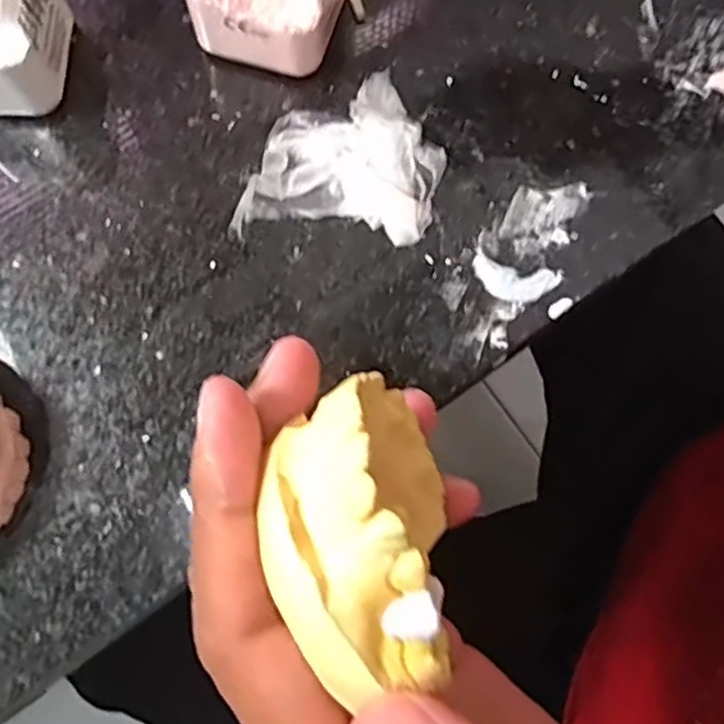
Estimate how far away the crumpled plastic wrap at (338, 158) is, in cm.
20.7
